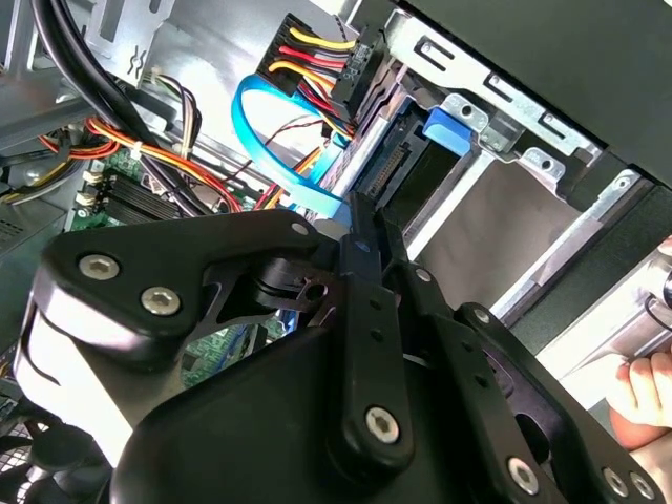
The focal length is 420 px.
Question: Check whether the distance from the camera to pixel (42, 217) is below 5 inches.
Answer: No.

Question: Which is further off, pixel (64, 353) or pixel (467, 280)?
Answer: Pixel (467, 280).

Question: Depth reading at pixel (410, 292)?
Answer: 4.4 inches.

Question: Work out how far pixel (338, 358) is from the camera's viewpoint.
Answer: 3.1 inches.

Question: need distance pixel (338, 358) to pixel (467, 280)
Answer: 7.1 inches.

